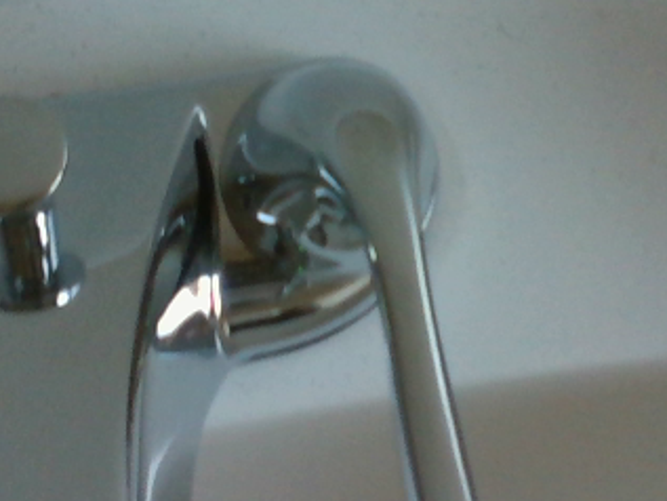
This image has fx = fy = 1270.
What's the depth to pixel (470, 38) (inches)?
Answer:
10.0 in
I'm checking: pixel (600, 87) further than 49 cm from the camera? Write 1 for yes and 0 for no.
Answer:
0
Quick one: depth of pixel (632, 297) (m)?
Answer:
0.252 m
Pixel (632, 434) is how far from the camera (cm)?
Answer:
24.8 cm
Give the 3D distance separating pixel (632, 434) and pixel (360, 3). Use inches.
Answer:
3.9 in
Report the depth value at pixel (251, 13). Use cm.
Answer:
25.0 cm
